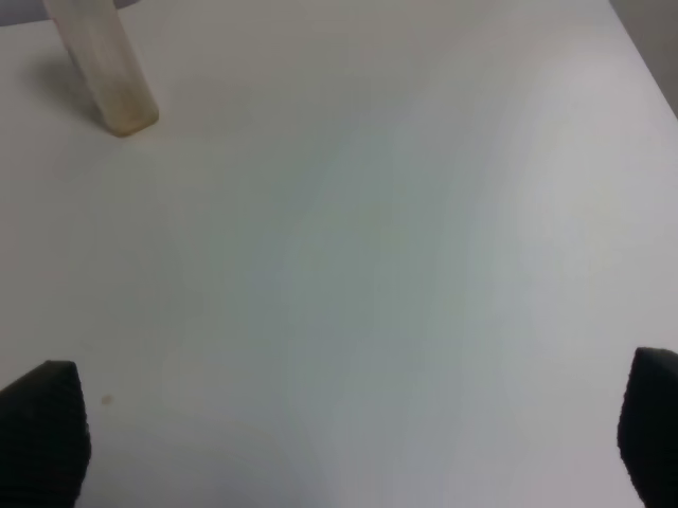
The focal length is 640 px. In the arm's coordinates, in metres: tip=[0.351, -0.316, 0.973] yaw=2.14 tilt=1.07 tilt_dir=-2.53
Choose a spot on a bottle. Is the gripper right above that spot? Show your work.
Bottle: pixel (107, 74)
Going straight down, the gripper lands: below the image
Error right in the image ≈ -0.180 m
Error up in the image ≈ 0.347 m
Image right, in the arm's axes = (cos(yaw), sin(yaw)) = (cos(2.14), sin(2.14)) = (-0.539, 0.842)
Image up, in the arm's axes = (-sin(yaw), cos(yaw)) = (-0.842, -0.539)
Move = error right * image right + error up * image up = -0.180 * (-0.539, 0.842) + 0.347 * (-0.842, -0.539) = (-0.195, -0.339) m
Goal = tip + move = (0.351, -0.316) + (-0.195, -0.339) = (0.156, -0.655) m
Distance to move = sqrt((-0.195)^2 + (-0.339)^2) = 0.391 m
Lined up (within 0.02 m)? 0.391 >= 0.02, so no
